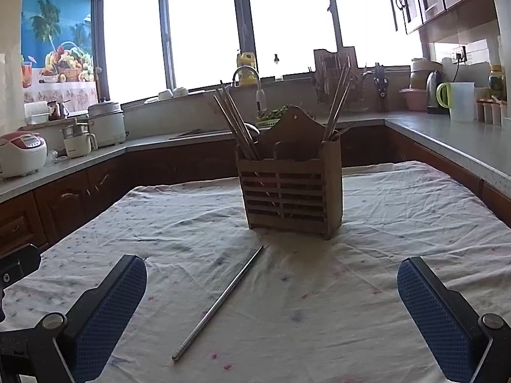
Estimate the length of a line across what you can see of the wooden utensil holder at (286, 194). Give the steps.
Physical span ≈ 15.3 cm
Edges: (243, 198), (341, 186)
Span in pixels = sqrt((341 - 243)^2 + (198 - 186)^2) = 99 px
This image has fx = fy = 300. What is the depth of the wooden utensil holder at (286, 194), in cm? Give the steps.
Depth = focal length * physical span / span in pixels = 300 * 15.3 / 99 = 46.4 cm
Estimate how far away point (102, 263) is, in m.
0.399
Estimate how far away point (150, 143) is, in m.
1.613
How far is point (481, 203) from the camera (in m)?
0.429
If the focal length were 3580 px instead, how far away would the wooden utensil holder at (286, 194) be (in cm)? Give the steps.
Depth = focal length * physical span / span in pixels = 3580 * 15.3 / 99 = 553.3 cm
